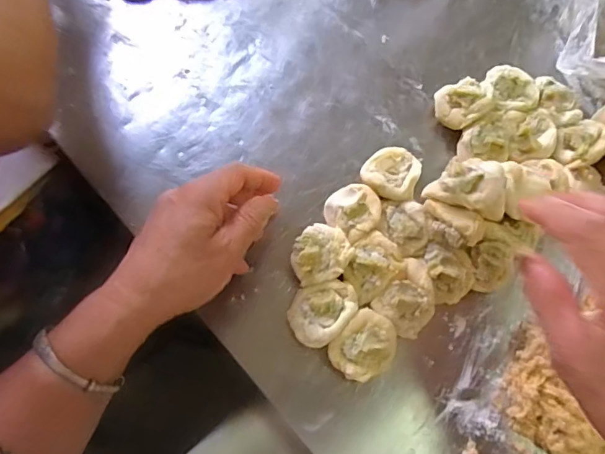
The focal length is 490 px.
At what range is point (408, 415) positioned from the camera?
38.0 centimetres

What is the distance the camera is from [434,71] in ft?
1.55

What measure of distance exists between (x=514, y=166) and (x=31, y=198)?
1.544 ft

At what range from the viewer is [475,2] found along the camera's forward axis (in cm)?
49.5

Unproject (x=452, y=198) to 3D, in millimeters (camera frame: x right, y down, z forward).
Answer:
(116, -22, 378)

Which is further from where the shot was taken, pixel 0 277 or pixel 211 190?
pixel 0 277

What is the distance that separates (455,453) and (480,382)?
0.06 meters

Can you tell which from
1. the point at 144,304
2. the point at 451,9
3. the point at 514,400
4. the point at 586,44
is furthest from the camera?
the point at 451,9

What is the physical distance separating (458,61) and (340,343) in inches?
11.80

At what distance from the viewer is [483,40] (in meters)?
0.49

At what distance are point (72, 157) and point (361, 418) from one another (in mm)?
344

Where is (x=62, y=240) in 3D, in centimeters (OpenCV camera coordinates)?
(-28.1, 1.6, 56.9)

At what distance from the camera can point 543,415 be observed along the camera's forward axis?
1.198 feet

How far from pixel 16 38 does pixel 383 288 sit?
321 millimetres

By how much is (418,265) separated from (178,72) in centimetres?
29.5

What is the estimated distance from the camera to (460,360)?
39.3 centimetres

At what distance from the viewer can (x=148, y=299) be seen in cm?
30.5

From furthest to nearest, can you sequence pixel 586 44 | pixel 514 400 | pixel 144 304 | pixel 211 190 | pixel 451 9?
pixel 451 9 > pixel 586 44 > pixel 514 400 > pixel 211 190 > pixel 144 304

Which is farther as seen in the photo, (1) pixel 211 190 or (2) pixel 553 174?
(2) pixel 553 174

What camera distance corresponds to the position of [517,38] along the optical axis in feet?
1.61

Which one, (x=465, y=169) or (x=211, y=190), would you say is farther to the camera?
(x=465, y=169)

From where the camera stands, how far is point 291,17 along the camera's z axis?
1.634 ft

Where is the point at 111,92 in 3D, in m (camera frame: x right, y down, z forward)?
(-0.184, -0.129, 0.467)
